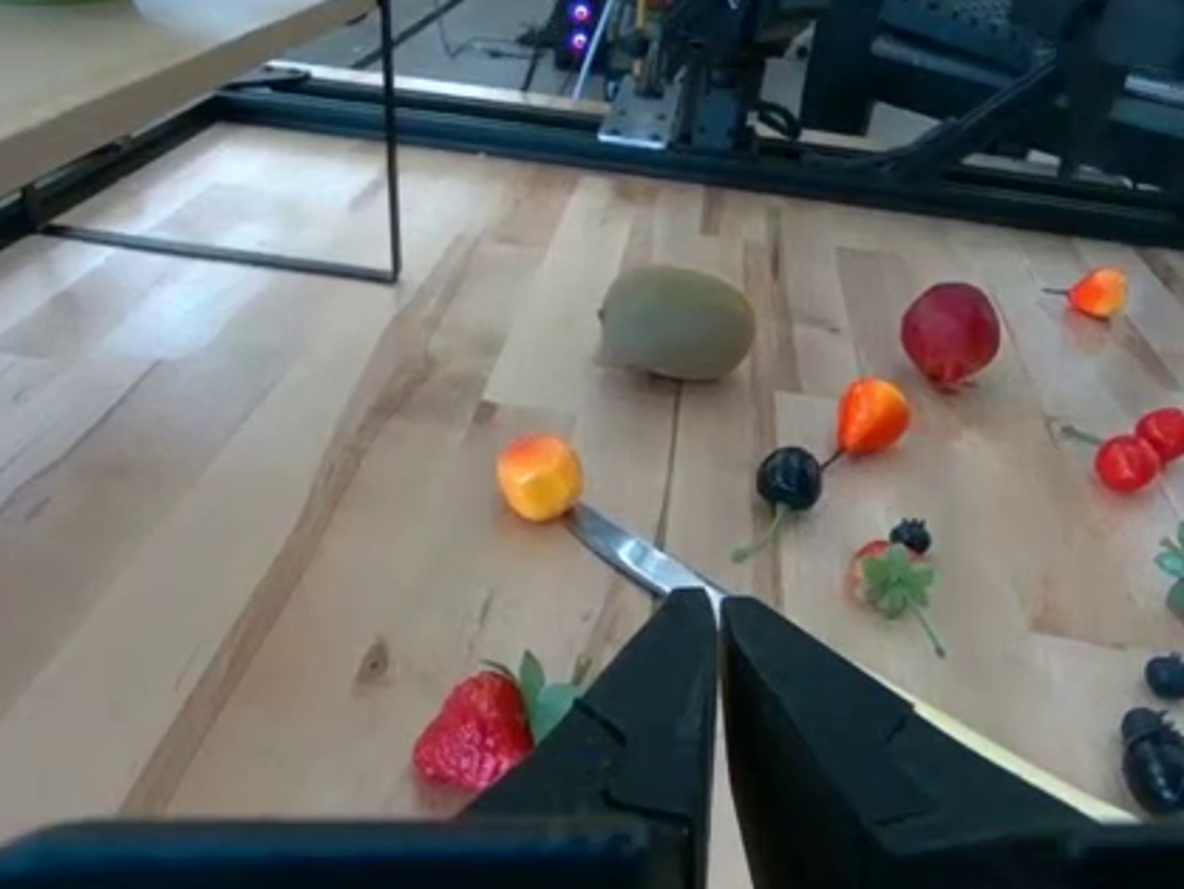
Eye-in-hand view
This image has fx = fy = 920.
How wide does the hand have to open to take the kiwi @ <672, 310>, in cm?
Close to 7 centimeters.

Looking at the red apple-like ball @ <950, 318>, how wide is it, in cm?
Best guess: 5 centimeters.

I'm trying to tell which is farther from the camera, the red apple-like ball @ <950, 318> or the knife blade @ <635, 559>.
the red apple-like ball

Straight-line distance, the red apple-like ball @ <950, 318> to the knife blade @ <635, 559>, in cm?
Somewhere around 22 centimeters.

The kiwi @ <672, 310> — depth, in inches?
It's 16 inches away.

